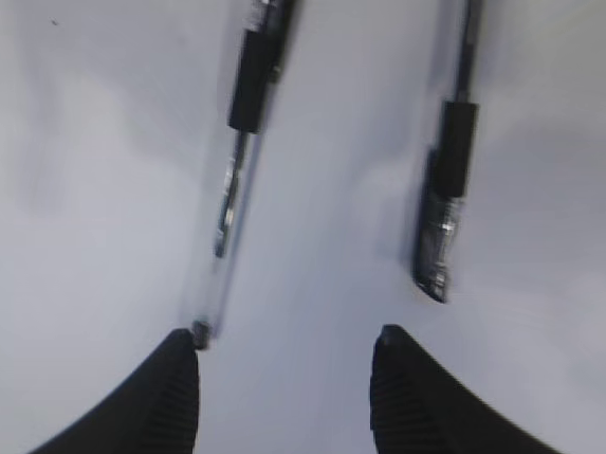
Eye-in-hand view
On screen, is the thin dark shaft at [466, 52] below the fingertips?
no

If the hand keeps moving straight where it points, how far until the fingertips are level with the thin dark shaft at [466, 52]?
67mm

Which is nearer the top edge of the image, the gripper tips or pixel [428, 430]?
the gripper tips

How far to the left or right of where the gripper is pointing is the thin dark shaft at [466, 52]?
58mm right

